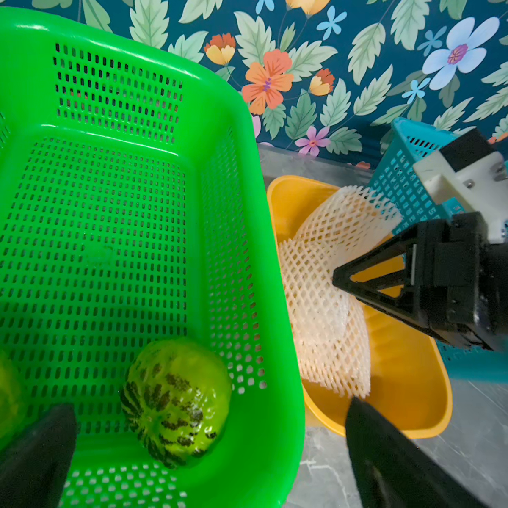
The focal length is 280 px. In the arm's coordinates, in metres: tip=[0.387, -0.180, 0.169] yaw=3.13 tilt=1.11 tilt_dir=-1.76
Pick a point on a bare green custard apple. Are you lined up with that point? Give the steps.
Bare green custard apple: pixel (175, 396)
Spot straight below the gripper: (166, 439)
Gap right in the image: about 0.001 m
Gap up in the image: about 0.020 m
Image right, in the arm's axes = (cos(yaw), sin(yaw)) = (cos(3.13), sin(3.13)) = (-1.000, 0.012)
Image up, in the arm's axes = (-sin(yaw), cos(yaw)) = (-0.012, -1.000)
Move = gap right * image right + gap up * image up = 0.001 * (-1.000, 0.012) + 0.020 * (-0.012, -1.000) = (-0.001, -0.020) m
New position = tip + move = (0.387, -0.180) + (-0.001, -0.020) = (0.386, -0.200) m
Length of the move = sqrt((-0.001)^2 + (-0.020)^2) = 0.02002 m
Lined up (within 0.02 m)? 0.02002 >= 0.02, so no
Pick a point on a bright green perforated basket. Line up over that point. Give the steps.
Bright green perforated basket: pixel (48, 216)
Spot straight below the gripper: (166, 439)
Gap right in the image: about -0.121 m
Gap up in the image: about 0.173 m
Image right, in the arm's axes = (cos(yaw), sin(yaw)) = (cos(3.13), sin(3.13)) = (-1.000, 0.012)
Image up, in the arm's axes = (-sin(yaw), cos(yaw)) = (-0.012, -1.000)
Move = gap right * image right + gap up * image up = -0.121 * (-1.000, 0.012) + 0.173 * (-0.012, -1.000) = (0.119, -0.174) m
New position = tip + move = (0.387, -0.180) + (0.119, -0.174) = (0.506, -0.354) m
Length of the move = sqrt(0.119^2 + (-0.174)^2) = 0.211 m
Lined up before moving (within 0.02 m)? 0.211 >= 0.02, so no
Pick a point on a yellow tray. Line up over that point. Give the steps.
Yellow tray: pixel (412, 394)
Spot straight below the gripper: (166, 439)
Gap right in the image: about 0.233 m
Gap up in the image: about 0.039 m
Image right, in the arm's axes = (cos(yaw), sin(yaw)) = (cos(3.13), sin(3.13)) = (-1.000, 0.012)
Image up, in the arm's axes = (-sin(yaw), cos(yaw)) = (-0.012, -1.000)
Move = gap right * image right + gap up * image up = 0.233 * (-1.000, 0.012) + 0.039 * (-0.012, -1.000) = (-0.233, -0.036) m
New position = tip + move = (0.387, -0.180) + (-0.233, -0.036) = (0.154, -0.216) m
Length of the move = sqrt((-0.233)^2 + (-0.036)^2) = 0.236 m
Lined up before moving (within 0.02 m)? 0.236 >= 0.02, so no
